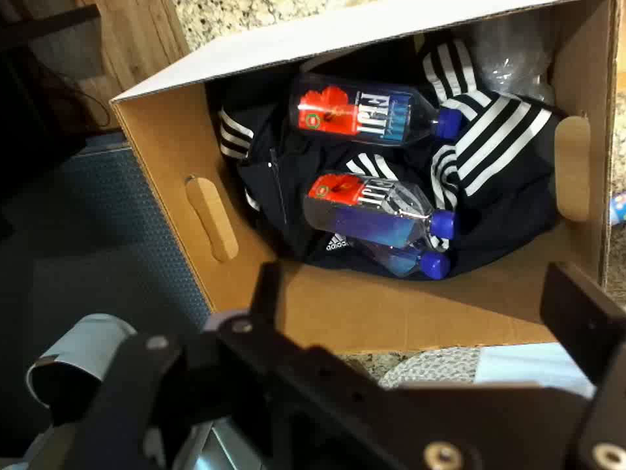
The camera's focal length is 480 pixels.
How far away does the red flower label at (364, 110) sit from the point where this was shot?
roughly 48.5 cm
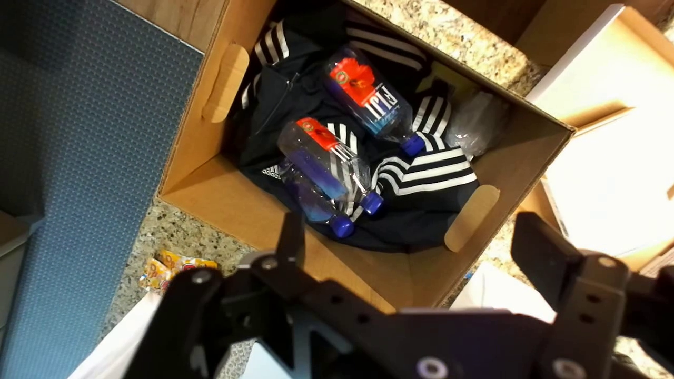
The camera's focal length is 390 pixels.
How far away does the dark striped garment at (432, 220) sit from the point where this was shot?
roughly 54.7 cm
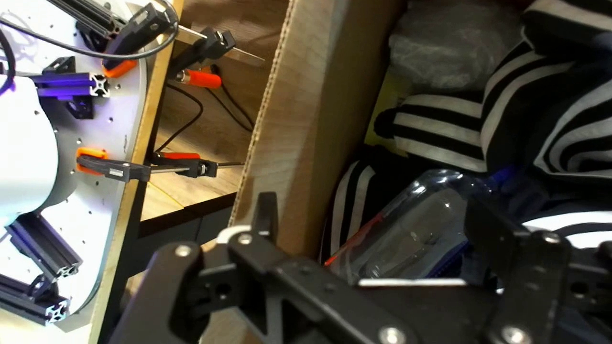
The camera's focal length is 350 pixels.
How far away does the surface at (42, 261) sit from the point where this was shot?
roughly 43.1 cm
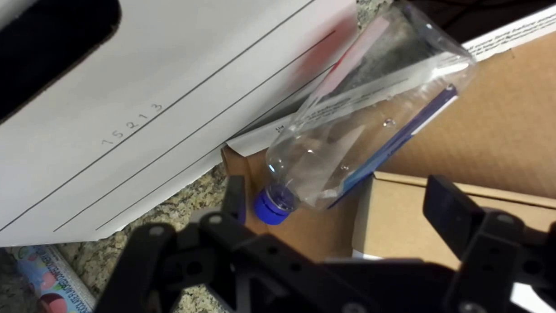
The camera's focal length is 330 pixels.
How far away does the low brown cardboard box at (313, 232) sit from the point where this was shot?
roughly 27.4 cm
